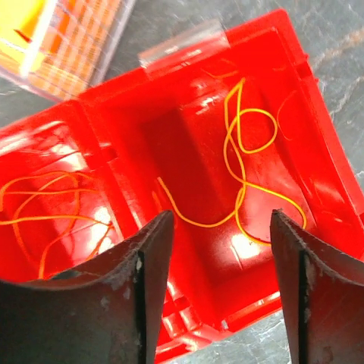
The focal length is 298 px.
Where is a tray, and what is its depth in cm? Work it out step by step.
Pixel: (329, 163)
Edge pixels: (109, 80), (221, 338)
Apparent span = sqrt((221 - 109)^2 + (338 - 80)^2) = 281 px
True span ≈ 16.8 cm
Depth = focal length * true span / apparent span = 298 * 16.8 / 281 = 17.8 cm
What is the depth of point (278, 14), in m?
0.15
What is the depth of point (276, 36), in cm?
15.6
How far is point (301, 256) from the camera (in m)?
0.09
